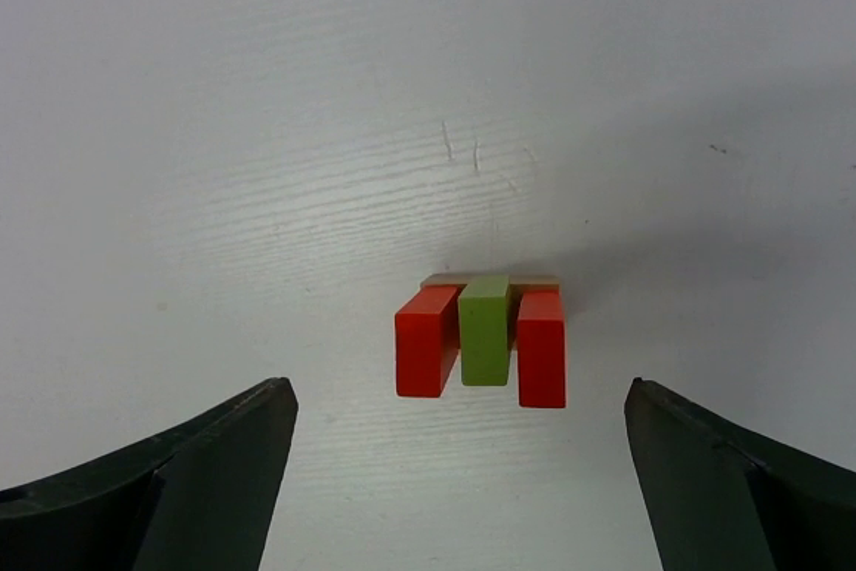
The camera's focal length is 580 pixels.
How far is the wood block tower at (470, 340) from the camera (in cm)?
16.0
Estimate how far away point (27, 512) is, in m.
0.065
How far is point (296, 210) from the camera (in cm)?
23.4
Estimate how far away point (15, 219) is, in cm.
25.2
